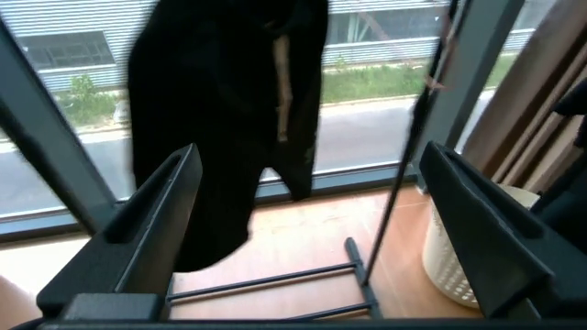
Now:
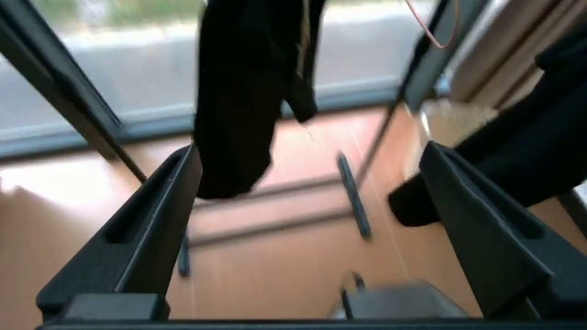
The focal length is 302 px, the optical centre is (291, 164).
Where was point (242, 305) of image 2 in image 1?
out of view
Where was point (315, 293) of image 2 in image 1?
out of view
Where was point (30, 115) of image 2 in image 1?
[31, 197]
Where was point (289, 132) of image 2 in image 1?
[292, 215]
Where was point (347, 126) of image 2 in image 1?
[354, 208]
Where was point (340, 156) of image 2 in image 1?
[348, 240]
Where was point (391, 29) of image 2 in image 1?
[390, 111]
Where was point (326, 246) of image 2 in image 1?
out of view
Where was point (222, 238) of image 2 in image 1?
out of view
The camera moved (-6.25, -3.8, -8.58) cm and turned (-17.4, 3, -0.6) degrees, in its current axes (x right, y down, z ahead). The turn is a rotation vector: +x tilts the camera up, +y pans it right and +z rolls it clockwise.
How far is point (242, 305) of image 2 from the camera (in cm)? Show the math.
Same point in image 1: out of view, so can't triangulate
Estimated depth: about 117.5 cm
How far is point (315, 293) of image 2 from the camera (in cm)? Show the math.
Same point in image 1: out of view, so can't triangulate
Estimated depth: about 120.3 cm
